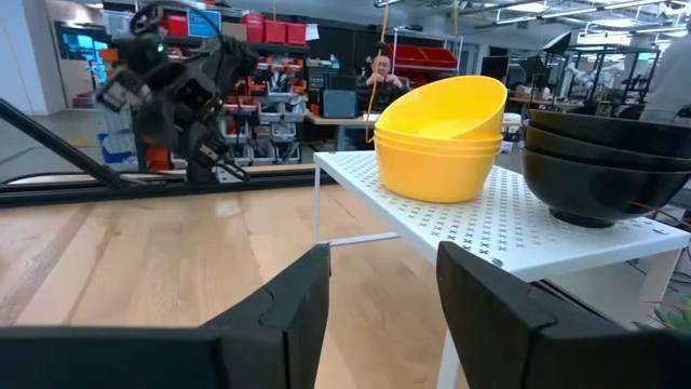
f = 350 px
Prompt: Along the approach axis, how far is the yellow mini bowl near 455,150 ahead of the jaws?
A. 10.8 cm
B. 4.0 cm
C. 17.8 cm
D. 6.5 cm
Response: C

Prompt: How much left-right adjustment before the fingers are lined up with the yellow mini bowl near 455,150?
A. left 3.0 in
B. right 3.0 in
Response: B

